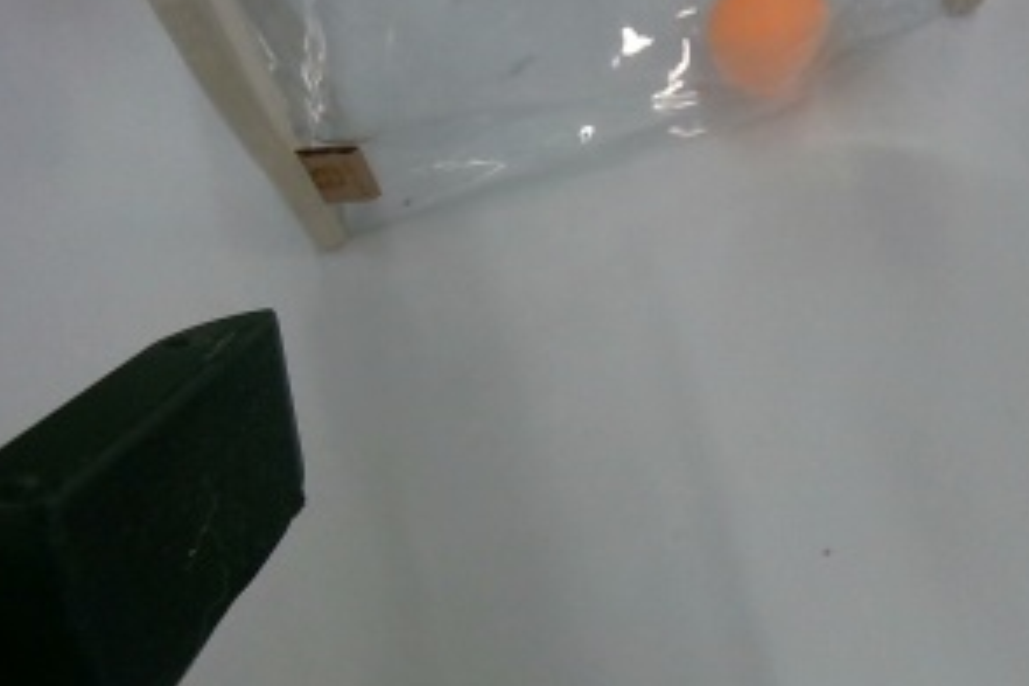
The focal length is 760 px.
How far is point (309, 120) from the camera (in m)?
0.27
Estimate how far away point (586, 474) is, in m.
0.26
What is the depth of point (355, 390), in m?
0.27
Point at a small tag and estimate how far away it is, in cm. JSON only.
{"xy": [337, 169], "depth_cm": 22.5}
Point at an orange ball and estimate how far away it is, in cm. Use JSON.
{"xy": [771, 12], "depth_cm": 26.5}
